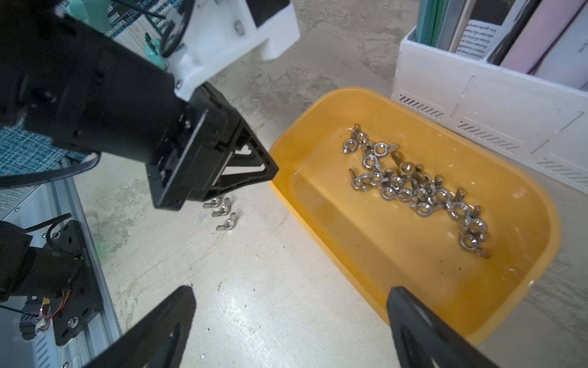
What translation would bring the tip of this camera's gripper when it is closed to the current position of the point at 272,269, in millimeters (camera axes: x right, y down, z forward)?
(-23, 55, 172)

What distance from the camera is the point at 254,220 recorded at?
0.303 metres

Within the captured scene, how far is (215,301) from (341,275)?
0.550 feet

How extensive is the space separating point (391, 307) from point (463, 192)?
0.195 meters

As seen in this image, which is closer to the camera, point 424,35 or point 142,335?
point 142,335

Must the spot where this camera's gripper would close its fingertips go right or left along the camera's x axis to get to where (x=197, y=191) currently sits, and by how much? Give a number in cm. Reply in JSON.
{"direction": "left", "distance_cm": 6.7}

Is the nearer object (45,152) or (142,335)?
(142,335)

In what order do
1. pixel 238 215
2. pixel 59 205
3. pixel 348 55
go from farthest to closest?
pixel 59 205, pixel 348 55, pixel 238 215

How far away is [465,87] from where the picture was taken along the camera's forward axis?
220 mm

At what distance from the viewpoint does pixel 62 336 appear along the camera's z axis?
0.990 ft

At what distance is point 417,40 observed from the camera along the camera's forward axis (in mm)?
228

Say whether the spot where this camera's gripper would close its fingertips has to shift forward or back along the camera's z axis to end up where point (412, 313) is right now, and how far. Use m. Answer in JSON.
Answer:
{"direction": "back", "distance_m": 0.017}

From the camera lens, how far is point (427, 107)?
0.275m

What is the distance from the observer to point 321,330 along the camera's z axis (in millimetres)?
226

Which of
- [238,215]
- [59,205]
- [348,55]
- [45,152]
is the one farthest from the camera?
[45,152]

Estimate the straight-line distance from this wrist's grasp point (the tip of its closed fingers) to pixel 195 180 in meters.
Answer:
0.097

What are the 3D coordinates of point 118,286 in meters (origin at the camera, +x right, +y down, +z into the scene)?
(-0.269, 0.153, 0.324)

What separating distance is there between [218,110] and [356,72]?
31.5 cm

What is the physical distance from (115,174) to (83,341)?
0.278m

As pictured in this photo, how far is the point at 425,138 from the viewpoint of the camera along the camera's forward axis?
0.741ft

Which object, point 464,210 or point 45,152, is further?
point 45,152

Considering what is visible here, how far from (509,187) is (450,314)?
12.1 cm

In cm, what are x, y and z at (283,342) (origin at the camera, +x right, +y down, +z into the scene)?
(-0.8, 16.8, 23.2)

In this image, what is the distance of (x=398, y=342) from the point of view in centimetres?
8.8

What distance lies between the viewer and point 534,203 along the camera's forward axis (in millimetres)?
168

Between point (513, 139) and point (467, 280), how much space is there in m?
0.149

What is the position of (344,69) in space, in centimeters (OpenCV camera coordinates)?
(9.9, -18.8, 37.2)
